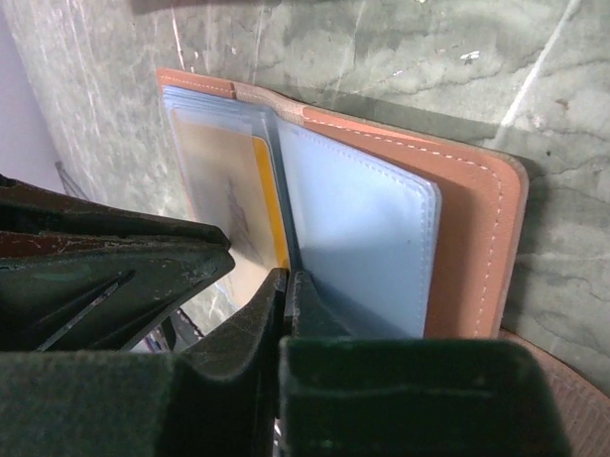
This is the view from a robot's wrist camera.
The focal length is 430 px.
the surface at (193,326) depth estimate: 33.3 centimetres.
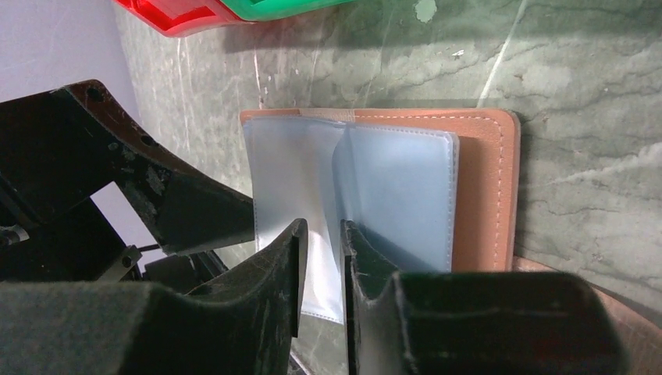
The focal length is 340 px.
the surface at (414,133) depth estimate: 10.1 centimetres.
